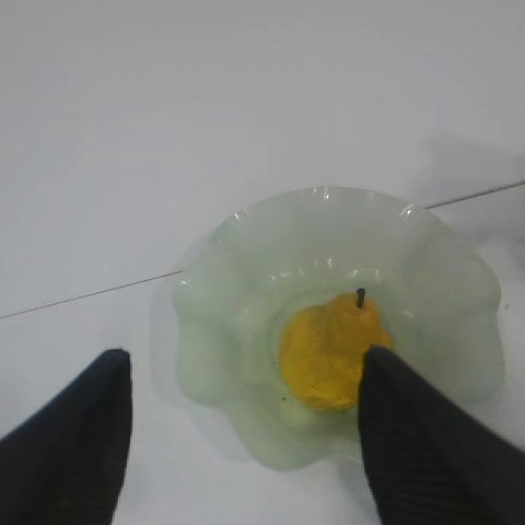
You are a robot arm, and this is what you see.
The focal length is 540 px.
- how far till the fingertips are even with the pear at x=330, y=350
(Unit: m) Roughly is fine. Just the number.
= 0.18
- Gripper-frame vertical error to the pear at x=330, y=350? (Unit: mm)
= down: 103
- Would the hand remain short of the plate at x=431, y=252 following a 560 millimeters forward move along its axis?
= No.
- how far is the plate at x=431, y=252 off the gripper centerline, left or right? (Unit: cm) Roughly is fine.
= right: 14
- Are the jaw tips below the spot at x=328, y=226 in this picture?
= Yes.
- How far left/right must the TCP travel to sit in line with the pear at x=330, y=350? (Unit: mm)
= right: 55
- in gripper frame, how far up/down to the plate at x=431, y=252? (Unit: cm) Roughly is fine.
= down: 7
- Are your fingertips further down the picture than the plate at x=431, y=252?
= Yes.
